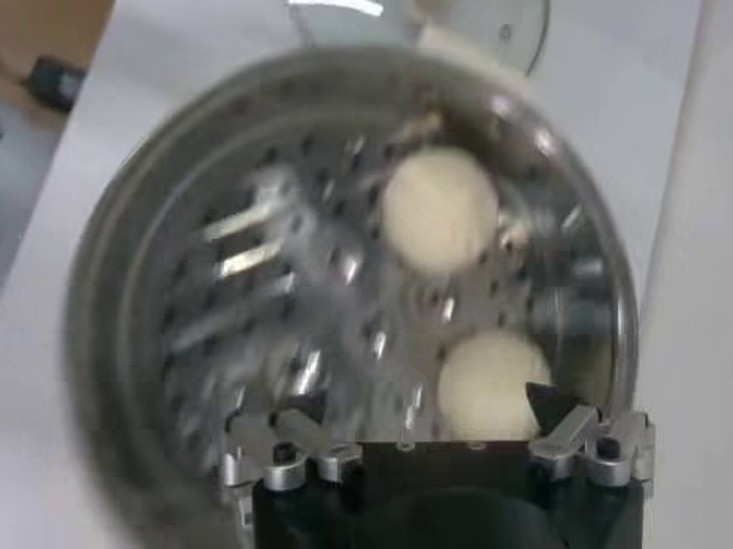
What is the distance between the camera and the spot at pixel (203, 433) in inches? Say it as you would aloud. twelve inches
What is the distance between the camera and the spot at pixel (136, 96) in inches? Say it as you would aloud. eighteen inches
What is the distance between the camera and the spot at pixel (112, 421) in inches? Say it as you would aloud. ten inches
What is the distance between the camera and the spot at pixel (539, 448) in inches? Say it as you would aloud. six inches
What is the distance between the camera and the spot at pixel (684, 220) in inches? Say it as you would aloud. twenty-one inches
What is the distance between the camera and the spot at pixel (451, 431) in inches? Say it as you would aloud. thirteen inches
